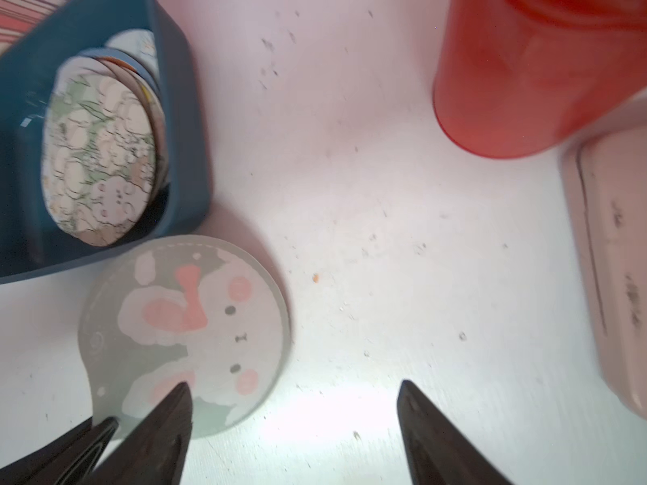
In this photo, of the spot at pixel (48, 260) and the spot at pixel (552, 459), the one closer to the camera is the spot at pixel (552, 459).
From the look of it, the spot at pixel (395, 51) is 9.7 inches from the camera.
The spot at pixel (397, 329) appears at a camera distance of 9.5 inches.
In the real scene, the spot at pixel (115, 104) and the spot at pixel (48, 260) are separated by 9.5 inches, point to point.
Out of the spot at pixel (545, 347) and the spot at pixel (115, 104), the one further from the camera is the spot at pixel (115, 104).
Relative to the camera, the spot at pixel (83, 137) sits at a depth of 11.4 inches.
